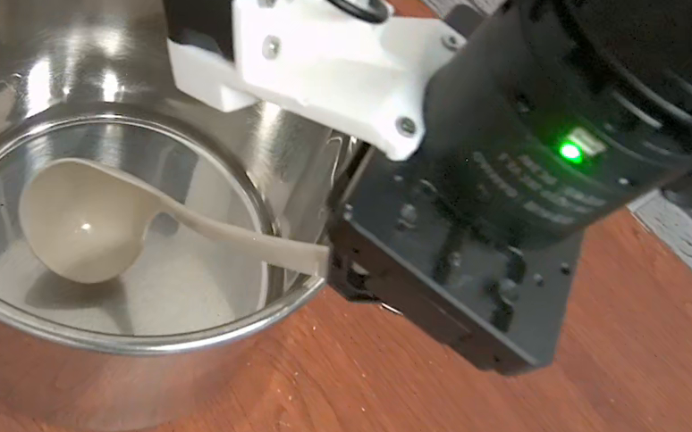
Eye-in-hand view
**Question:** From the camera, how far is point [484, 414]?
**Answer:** 49.7 centimetres

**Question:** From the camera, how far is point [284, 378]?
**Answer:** 43.9 centimetres

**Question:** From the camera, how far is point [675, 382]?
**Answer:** 59.4 centimetres

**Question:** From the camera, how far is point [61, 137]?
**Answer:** 42.7 centimetres

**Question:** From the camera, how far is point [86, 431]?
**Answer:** 36.4 centimetres

